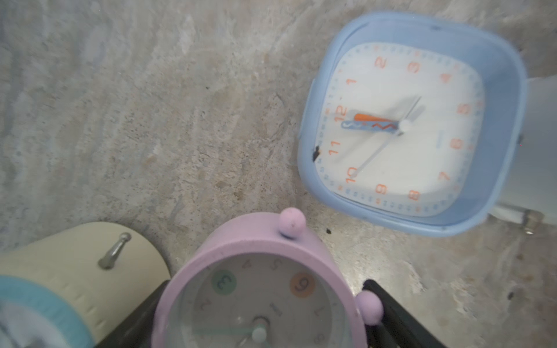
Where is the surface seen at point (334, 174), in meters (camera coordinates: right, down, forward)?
(0.030, -0.001, 0.098)

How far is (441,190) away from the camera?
9.6 cm

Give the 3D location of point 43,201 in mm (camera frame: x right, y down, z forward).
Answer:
(-146, 14, 123)

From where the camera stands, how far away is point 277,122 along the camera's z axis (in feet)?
0.41

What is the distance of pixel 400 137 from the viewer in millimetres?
97

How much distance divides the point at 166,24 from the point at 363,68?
0.12 m

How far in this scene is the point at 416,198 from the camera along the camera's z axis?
0.319 ft

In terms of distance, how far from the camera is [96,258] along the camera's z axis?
0.10 metres

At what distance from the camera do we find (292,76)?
0.411ft

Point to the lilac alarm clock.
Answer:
(259, 289)

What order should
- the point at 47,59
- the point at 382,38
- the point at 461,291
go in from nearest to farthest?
the point at 382,38 < the point at 47,59 < the point at 461,291

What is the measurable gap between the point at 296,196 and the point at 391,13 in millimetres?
99

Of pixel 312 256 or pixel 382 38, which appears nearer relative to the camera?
pixel 312 256

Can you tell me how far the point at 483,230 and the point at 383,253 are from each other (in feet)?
0.24

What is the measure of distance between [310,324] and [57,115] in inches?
7.10

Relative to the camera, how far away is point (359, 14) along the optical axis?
12.5 centimetres

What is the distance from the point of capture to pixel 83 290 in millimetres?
82

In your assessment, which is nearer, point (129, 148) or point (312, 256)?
point (312, 256)
